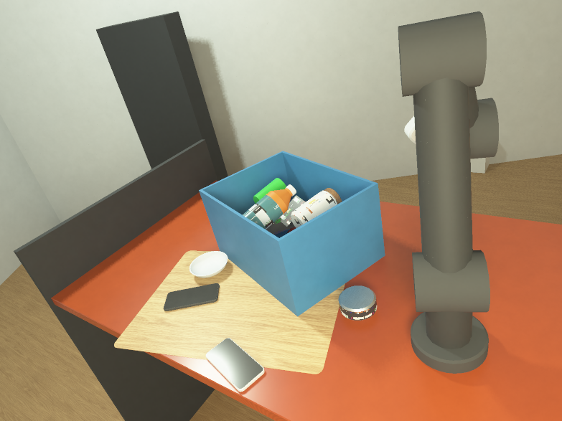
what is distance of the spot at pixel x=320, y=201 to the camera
1026 mm
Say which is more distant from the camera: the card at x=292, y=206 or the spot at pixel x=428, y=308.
the card at x=292, y=206
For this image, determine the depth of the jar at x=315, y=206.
1018 mm
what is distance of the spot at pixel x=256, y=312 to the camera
1010 mm
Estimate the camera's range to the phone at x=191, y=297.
1099 mm
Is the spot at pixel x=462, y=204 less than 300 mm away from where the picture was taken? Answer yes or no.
no
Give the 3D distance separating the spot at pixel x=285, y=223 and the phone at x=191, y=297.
321 mm
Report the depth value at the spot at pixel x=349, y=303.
924 mm
